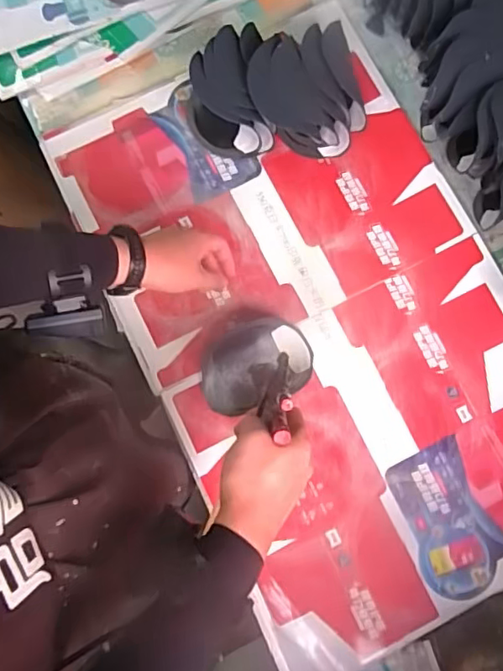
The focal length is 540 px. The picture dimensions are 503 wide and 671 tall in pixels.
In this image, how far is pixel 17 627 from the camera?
316 mm

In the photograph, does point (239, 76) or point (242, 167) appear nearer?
point (239, 76)

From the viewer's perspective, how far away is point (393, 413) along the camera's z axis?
2.268ft

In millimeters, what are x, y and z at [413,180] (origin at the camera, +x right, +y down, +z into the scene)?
(225, -216, 711)

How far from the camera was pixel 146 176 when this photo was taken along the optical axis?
0.741 meters

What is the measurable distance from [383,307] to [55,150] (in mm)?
502

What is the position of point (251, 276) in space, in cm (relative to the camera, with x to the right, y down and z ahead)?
(0.5, -8.2, 71.7)

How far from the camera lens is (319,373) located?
2.277 ft

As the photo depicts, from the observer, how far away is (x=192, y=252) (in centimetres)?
59.1

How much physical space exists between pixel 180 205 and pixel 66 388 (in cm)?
33.1

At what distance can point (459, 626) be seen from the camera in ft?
2.142

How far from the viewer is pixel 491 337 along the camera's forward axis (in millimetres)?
683

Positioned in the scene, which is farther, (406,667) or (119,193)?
(119,193)

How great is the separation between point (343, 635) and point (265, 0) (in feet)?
2.885

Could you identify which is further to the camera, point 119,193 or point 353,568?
point 119,193

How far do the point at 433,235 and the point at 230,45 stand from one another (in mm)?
360

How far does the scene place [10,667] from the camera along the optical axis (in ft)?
1.007

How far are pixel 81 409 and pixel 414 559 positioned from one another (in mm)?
444

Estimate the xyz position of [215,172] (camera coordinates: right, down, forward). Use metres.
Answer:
(-0.045, -0.226, 0.731)

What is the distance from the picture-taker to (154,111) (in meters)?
0.762

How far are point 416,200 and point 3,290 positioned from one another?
0.514m
